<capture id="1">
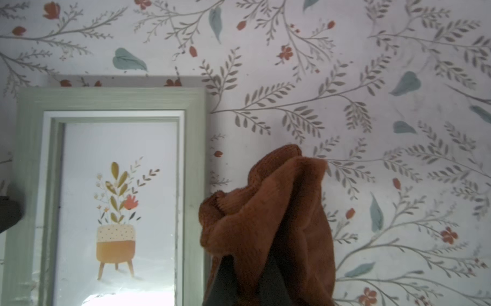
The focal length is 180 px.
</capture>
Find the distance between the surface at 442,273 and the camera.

0.164 m

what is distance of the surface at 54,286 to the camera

0.155 m

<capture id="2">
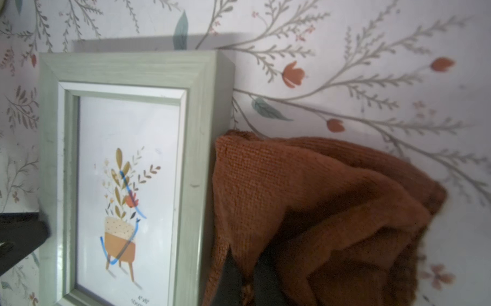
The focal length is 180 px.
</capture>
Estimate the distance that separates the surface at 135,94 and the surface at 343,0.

0.123 m

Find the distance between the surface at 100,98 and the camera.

0.129 m

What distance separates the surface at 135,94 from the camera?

0.114 m

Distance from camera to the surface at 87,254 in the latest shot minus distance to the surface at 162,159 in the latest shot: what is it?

0.029 m

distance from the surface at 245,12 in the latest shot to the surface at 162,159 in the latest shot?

0.096 m

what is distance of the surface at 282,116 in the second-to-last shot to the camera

0.166 m

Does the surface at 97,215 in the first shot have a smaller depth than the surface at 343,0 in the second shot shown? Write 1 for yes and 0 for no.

0

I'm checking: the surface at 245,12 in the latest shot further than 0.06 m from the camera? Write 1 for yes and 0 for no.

1

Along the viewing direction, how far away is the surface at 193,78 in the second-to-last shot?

0.165 m

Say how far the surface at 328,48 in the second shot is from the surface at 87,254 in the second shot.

0.216 m

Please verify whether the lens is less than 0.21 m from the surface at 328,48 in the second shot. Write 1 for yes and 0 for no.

1

